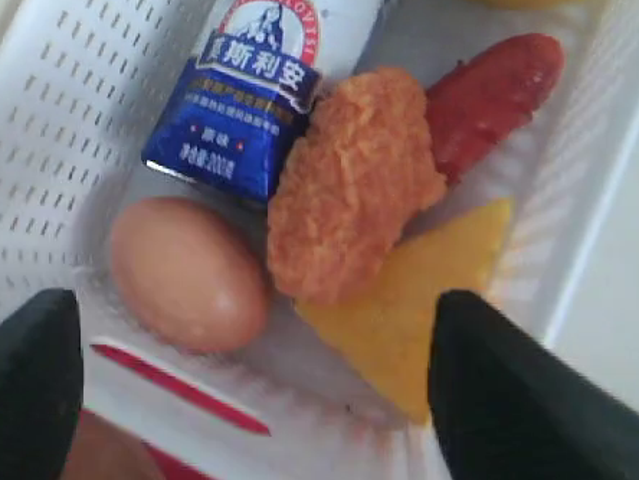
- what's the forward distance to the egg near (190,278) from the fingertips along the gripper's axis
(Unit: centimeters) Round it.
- 8 cm forward.
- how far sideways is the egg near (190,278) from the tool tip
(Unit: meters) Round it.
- Roughly 0.02 m to the left.
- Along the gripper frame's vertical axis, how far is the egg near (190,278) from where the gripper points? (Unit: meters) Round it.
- The gripper should go 0.04 m down.
